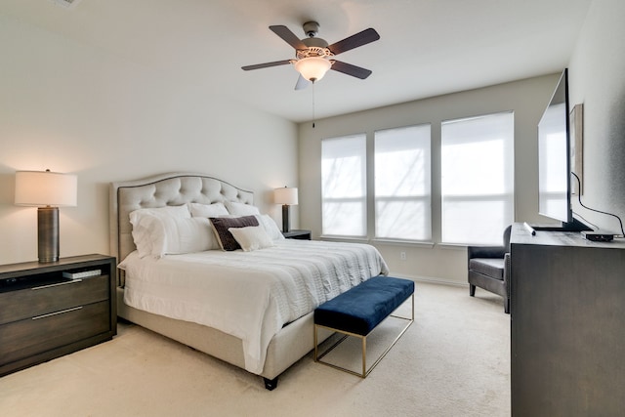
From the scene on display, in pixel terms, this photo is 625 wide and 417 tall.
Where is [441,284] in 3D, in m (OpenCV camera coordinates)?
(1.83, 1.08, 4.26)

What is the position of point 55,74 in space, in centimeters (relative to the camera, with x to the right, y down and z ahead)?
(-229, -119, 269)

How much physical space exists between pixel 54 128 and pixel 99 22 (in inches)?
39.3

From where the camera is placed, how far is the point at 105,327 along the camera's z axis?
2592mm

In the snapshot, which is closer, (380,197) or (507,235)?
(507,235)

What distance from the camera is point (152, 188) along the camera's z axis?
3312mm

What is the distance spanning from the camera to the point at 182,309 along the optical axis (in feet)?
7.61

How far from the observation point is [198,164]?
393 centimetres

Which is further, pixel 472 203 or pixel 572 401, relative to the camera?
pixel 472 203

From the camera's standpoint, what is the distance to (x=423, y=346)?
247cm

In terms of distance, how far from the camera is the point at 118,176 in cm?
314

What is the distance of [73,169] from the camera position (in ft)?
9.20

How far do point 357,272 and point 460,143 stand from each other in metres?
2.56

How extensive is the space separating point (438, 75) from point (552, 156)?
202cm

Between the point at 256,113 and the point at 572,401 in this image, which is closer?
the point at 572,401

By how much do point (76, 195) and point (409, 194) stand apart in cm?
401

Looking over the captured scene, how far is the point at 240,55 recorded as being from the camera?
3.02 meters

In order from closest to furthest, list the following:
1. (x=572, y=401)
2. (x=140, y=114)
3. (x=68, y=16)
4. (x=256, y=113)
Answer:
1. (x=572, y=401)
2. (x=68, y=16)
3. (x=140, y=114)
4. (x=256, y=113)

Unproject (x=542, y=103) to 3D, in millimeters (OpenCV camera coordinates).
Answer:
(2774, -1272, 3639)

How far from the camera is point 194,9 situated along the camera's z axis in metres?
2.30

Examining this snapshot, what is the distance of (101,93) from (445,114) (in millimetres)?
4161

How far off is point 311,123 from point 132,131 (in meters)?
3.08

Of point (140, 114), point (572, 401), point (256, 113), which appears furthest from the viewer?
point (256, 113)
